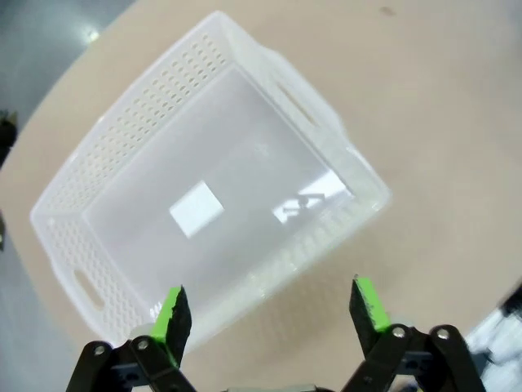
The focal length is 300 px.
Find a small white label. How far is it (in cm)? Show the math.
Pixel: (198, 207)
Edges: (177, 223), (214, 195)
Size in the image = sqrt((214 - 177)^2 + (223 - 195)^2) = 46 px
Actual size: about 4.7 cm
Depth = focal length * actual size / size in the image = 300 * 4.7 / 46 = 30.7 cm
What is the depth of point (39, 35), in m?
1.23
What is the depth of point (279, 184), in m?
0.29
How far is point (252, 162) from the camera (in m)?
0.29
